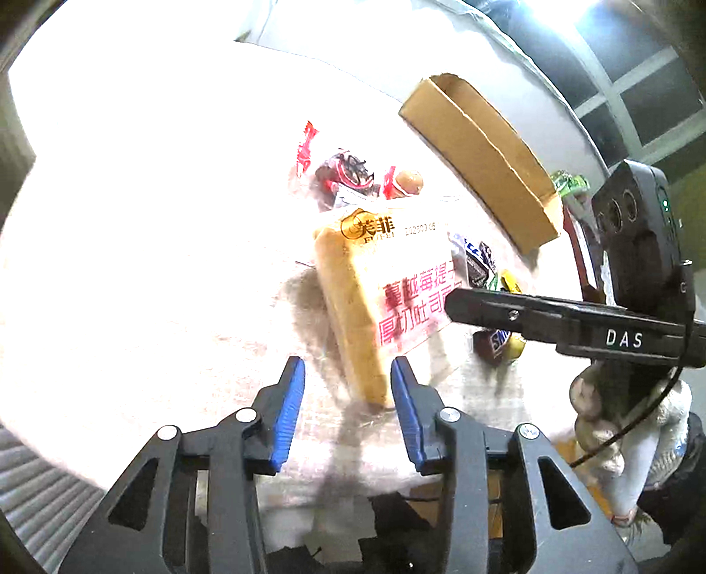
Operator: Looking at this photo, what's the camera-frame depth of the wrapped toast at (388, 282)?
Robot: about 5.0 inches
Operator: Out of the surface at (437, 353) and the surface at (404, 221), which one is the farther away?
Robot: the surface at (437, 353)
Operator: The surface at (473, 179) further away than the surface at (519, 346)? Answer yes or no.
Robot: yes
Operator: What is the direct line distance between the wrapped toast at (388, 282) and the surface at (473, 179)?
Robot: about 9.6 inches
